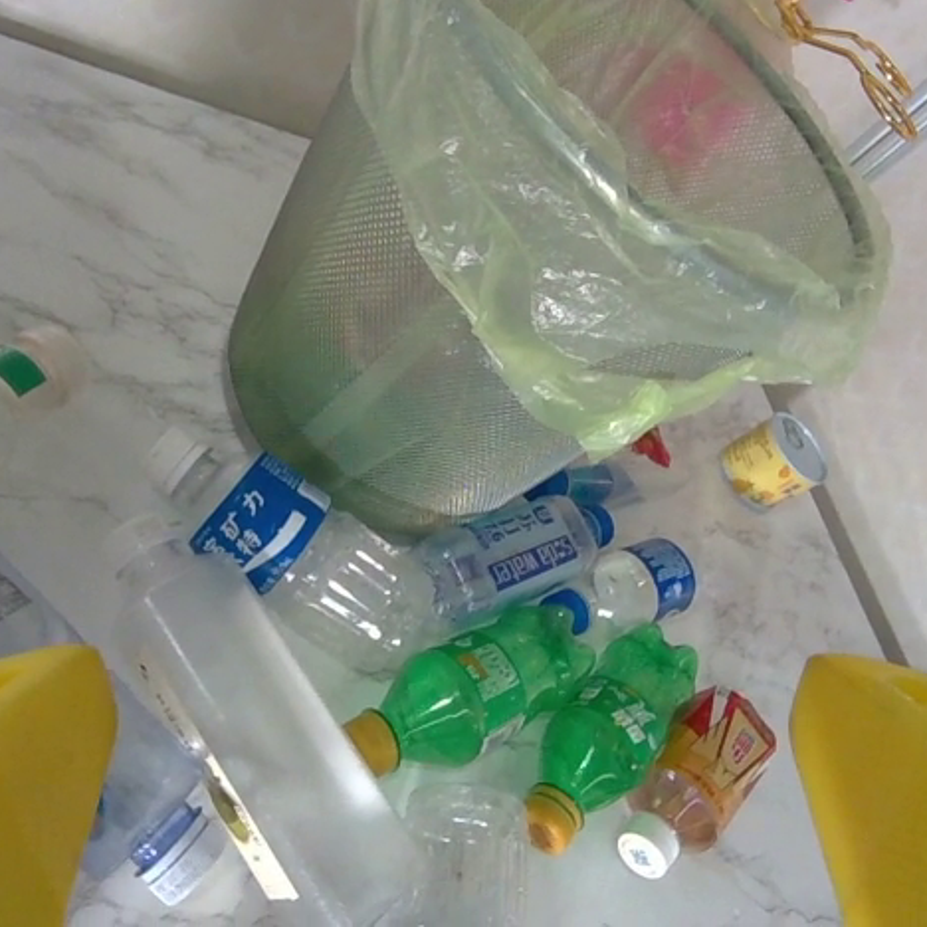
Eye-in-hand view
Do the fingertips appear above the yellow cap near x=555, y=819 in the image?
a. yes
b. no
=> a.
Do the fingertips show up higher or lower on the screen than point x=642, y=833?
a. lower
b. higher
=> b.
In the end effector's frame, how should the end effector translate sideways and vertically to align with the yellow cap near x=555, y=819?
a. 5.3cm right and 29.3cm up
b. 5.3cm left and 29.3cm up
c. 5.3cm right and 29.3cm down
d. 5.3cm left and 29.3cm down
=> c.
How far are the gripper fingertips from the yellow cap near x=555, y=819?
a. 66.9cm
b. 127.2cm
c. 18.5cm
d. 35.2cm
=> d.
